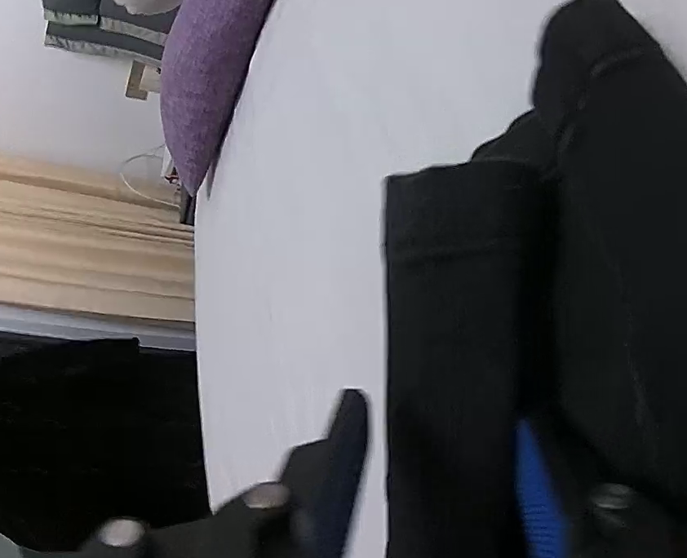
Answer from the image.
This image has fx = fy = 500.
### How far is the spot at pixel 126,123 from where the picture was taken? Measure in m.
2.071 m

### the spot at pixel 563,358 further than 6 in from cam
no

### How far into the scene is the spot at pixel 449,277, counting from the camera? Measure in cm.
12.8 cm

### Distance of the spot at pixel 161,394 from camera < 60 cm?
no

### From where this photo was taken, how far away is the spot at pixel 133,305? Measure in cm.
169.2 cm

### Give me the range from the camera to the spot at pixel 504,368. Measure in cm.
11.8 cm

